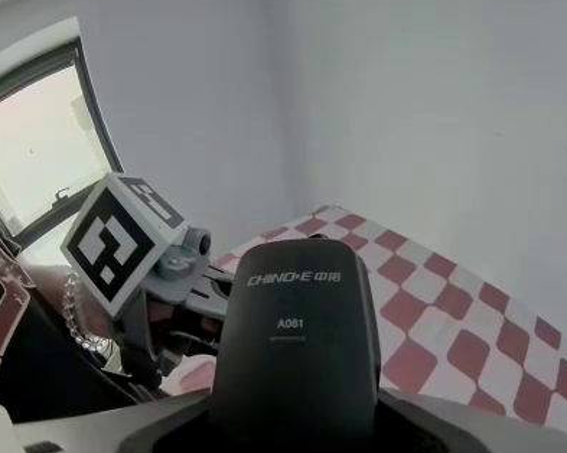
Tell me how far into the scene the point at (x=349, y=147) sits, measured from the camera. around 1.19 m
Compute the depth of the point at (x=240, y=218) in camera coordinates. around 1.57 m
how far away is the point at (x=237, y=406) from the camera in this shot around 0.06 m
